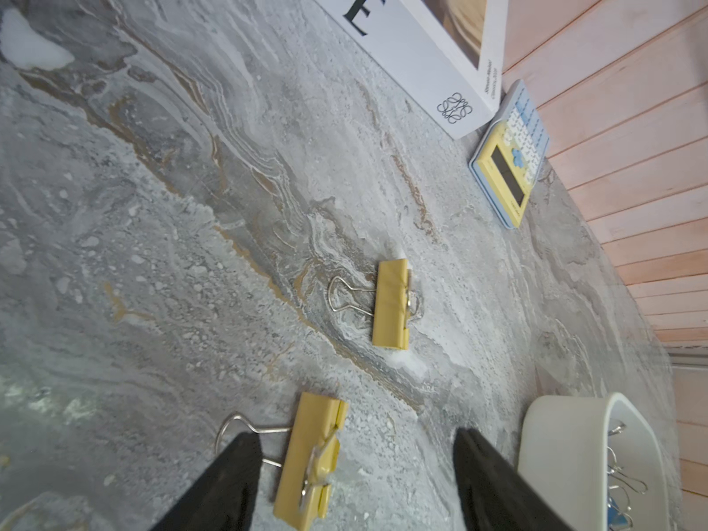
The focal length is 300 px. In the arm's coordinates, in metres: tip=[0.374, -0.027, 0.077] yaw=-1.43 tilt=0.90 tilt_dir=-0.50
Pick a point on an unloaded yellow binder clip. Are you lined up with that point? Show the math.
Unloaded yellow binder clip: pixel (312, 460)
Going straight down, the gripper lands at: (280, 406)
Error right in the picture ≈ 0.008 m
Error up in the picture ≈ -0.019 m
Picture right, in the arm's axes = (cos(yaw), sin(yaw)) = (cos(-1.43), sin(-1.43)) = (0.140, -0.990)
Picture up, in the arm's axes = (-sin(yaw), cos(yaw)) = (0.990, 0.140)
Move = error right × picture right + error up × picture up = 0.008 × (0.140, -0.990) + (-0.019) × (0.990, 0.140) = (-0.018, -0.011) m
Target = tip + move = (0.374, -0.027) + (-0.018, -0.011) = (0.356, -0.038) m
Length of the move = √((-0.018)² + (-0.011)²) = 0.021 m
Lined up (within 0.02 m)? 0.021 ≥ 0.02, so no
